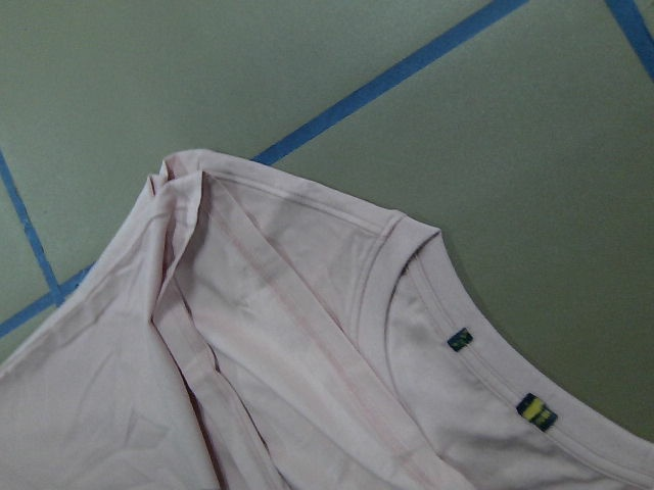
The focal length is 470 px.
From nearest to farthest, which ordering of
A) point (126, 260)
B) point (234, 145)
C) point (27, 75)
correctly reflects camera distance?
1. point (234, 145)
2. point (126, 260)
3. point (27, 75)

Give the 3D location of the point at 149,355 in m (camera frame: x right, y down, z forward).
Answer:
(-0.117, 0.074, 0.310)

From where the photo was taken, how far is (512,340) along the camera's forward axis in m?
0.246

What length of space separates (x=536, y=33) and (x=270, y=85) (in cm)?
14.6

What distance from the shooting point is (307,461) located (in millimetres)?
276

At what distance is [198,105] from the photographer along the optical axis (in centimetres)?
30.1

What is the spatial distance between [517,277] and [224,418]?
192 millimetres

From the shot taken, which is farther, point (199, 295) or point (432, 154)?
point (199, 295)

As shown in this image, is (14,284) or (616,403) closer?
(616,403)

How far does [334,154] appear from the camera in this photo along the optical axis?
0.271m

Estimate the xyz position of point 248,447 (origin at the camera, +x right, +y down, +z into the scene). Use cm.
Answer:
(-4.8, 12.4, 28.7)

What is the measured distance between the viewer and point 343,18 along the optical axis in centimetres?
26.4

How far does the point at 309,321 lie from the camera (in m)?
0.276

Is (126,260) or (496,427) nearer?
(496,427)

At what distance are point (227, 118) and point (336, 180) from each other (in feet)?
0.269

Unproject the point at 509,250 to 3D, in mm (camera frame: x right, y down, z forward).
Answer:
(93, 4, 243)

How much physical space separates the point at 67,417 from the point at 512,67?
0.373 m

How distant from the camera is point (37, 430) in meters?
0.360

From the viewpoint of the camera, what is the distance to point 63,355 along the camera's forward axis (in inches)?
13.63

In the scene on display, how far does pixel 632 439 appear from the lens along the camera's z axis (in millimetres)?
222

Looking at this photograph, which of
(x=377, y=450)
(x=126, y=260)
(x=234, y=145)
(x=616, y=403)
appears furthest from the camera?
(x=126, y=260)

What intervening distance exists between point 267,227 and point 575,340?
177 millimetres

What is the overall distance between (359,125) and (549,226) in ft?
0.372
